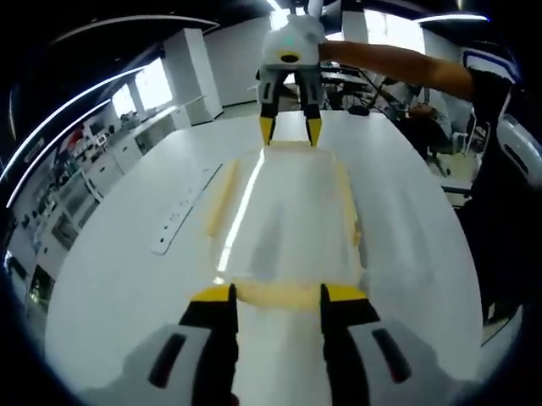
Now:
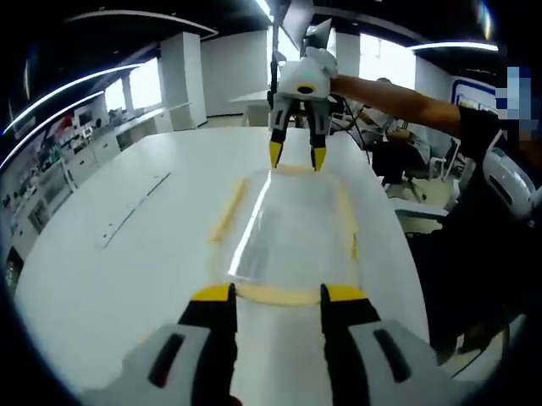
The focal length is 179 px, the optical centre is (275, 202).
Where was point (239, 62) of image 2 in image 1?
[246, 50]
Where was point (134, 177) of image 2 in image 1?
[176, 174]
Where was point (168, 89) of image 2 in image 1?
[179, 85]
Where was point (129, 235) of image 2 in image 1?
[196, 236]
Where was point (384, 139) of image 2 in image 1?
[407, 116]
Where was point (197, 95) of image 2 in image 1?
[209, 87]
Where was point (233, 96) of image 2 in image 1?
[250, 84]
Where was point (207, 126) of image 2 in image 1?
[224, 116]
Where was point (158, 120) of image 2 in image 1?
[175, 117]
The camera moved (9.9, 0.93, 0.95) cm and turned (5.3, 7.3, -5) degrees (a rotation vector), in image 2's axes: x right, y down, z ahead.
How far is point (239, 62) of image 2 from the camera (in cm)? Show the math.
In image 1: (246, 50)
Lens distortion: too large to triangulate
Depth ≈ 356.1 cm
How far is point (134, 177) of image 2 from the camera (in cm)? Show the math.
In image 1: (176, 174)
Lens distortion: too large to triangulate
Depth ≈ 44.1 cm
